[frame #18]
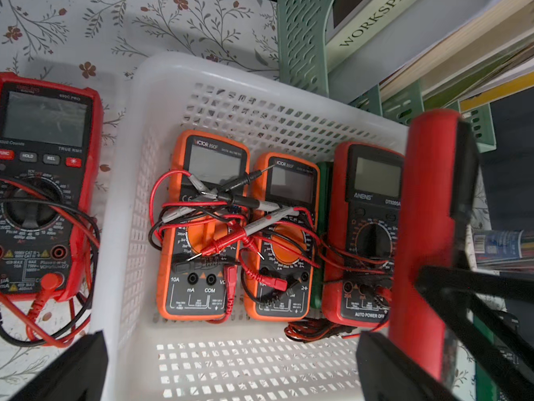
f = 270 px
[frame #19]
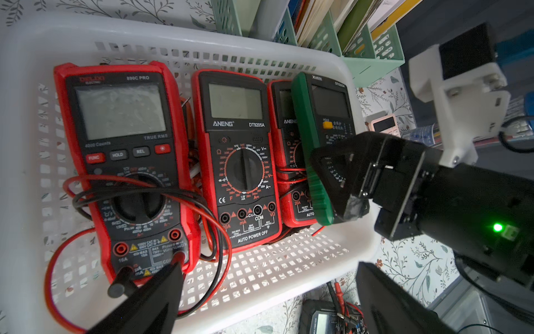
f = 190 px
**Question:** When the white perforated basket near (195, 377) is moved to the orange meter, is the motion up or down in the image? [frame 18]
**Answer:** up

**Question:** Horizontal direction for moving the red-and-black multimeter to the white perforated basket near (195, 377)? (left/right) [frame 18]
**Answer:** left

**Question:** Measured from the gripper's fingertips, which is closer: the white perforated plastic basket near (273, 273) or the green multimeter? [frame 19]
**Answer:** white perforated plastic basket

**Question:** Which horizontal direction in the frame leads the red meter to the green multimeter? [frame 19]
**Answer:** right

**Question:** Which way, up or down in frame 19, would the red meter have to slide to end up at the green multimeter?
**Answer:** up

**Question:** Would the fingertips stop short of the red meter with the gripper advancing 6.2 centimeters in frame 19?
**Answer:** yes

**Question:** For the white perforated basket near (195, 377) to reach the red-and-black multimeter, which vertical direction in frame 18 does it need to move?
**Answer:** up

